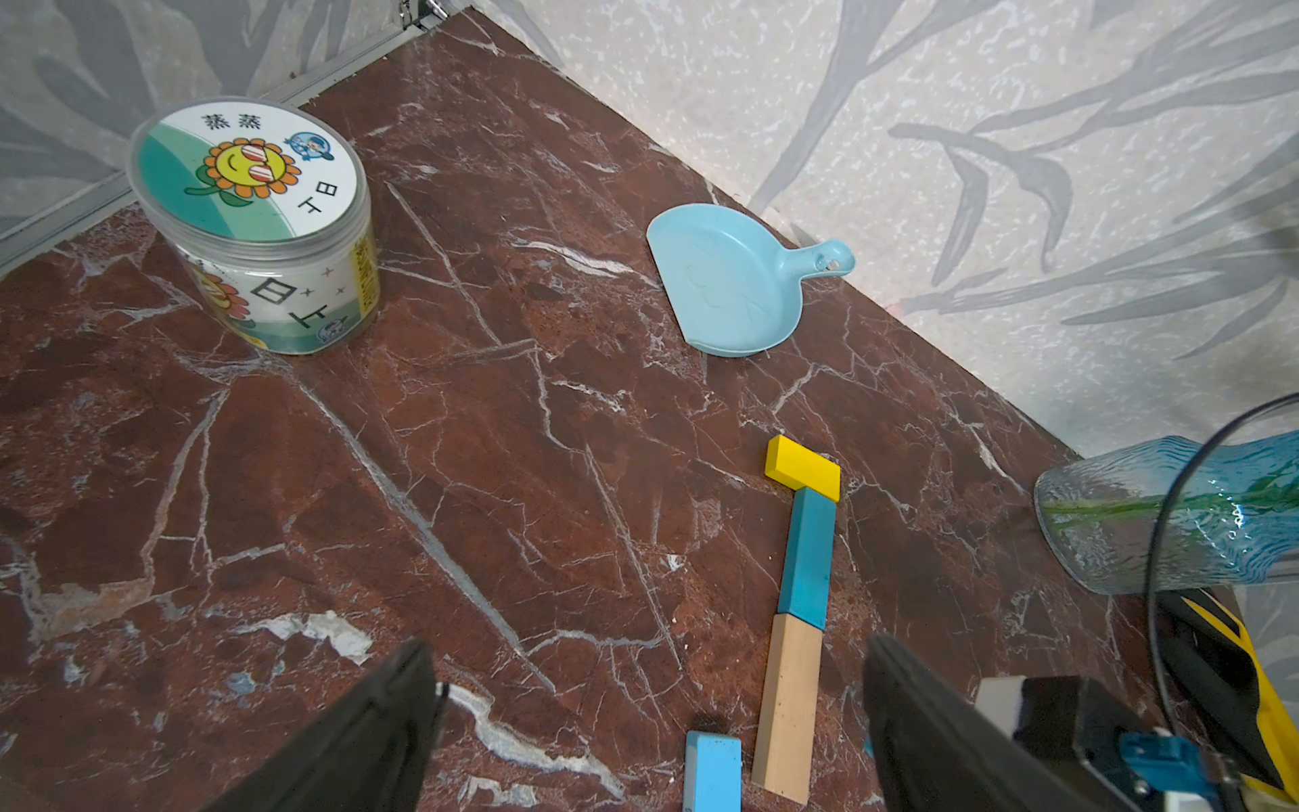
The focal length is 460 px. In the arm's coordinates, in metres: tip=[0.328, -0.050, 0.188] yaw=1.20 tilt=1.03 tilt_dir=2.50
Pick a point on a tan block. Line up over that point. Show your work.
Tan block: pixel (787, 720)
Where the gripper would land: (507, 665)
Error right in the image ≈ 0.164 m
Error up in the image ≈ -0.026 m
Image right, in the arm's axes = (cos(yaw), sin(yaw)) = (cos(1.20), sin(1.20)) = (0.362, 0.932)
Image up, in the arm's axes = (-sin(yaw), cos(yaw)) = (-0.932, 0.362)
Move = error right × image right + error up × image up = 0.164 × (0.362, 0.932) + (-0.026) × (-0.932, 0.362) = (0.084, 0.143) m
Goal = tip + move = (0.328, -0.050) + (0.084, 0.143) = (0.412, 0.093) m
Length of the move = √(0.084² + 0.143²) = 0.166 m
Lined up already (within 0.02 m)? 0.166 ≥ 0.02, so no
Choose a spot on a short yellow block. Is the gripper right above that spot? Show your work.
Short yellow block: pixel (795, 466)
Where the gripper would land: (507, 665)
Error right in the image ≈ 0.197 m
Error up in the image ≈ 0.128 m
Image right, in the arm's axes = (cos(yaw), sin(yaw)) = (cos(1.20), sin(1.20)) = (0.362, 0.932)
Image up, in the arm's axes = (-sin(yaw), cos(yaw)) = (-0.932, 0.362)
Move = error right × image right + error up × image up = 0.197 × (0.362, 0.932) + 0.128 × (-0.932, 0.362) = (-0.048, 0.230) m
Goal = tip + move = (0.328, -0.050) + (-0.048, 0.230) = (0.280, 0.180) m
Length of the move = √((-0.048)² + 0.230²) = 0.235 m
Lined up (within 0.02 m)? 0.235 ≥ 0.02, so no
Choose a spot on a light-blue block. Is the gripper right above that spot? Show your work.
Light-blue block: pixel (710, 751)
Where the gripper would land: (507, 665)
Error right in the image ≈ 0.111 m
Error up in the image ≈ -0.038 m
Image right, in the arm's axes = (cos(yaw), sin(yaw)) = (cos(1.20), sin(1.20)) = (0.362, 0.932)
Image up, in the arm's axes = (-sin(yaw), cos(yaw)) = (-0.932, 0.362)
Move = error right × image right + error up × image up = 0.111 × (0.362, 0.932) + (-0.038) × (-0.932, 0.362) = (0.076, 0.090) m
Goal = tip + move = (0.328, -0.050) + (0.076, 0.090) = (0.404, 0.040) m
Length of the move = √(0.076² + 0.090²) = 0.118 m
Lined up (within 0.02 m)? 0.118 ≥ 0.02, so no
